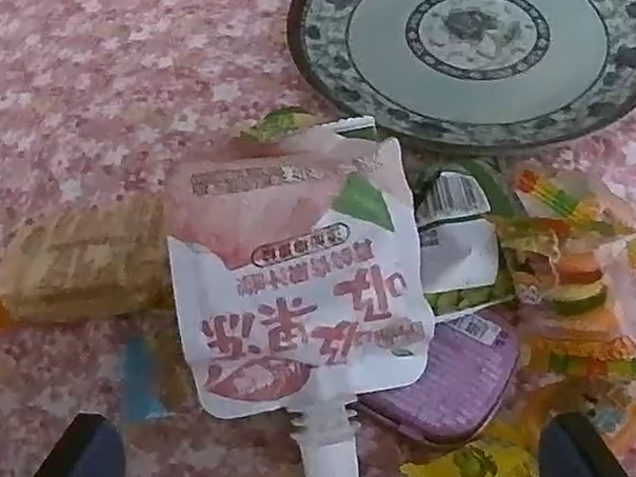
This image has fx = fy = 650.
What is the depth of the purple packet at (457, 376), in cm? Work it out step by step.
Actual size ~ 4.8 cm
Edge pixels: (401, 432), (510, 325)
Size in pixels = sqrt((510 - 401)**2 + (432 - 325)**2) = 153 px
Depth = focal length * actual size / size in pixels = 650 * 4.8 / 153 = 20.4 cm
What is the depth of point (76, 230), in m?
0.23
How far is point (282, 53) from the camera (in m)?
0.30
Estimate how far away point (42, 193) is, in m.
0.28
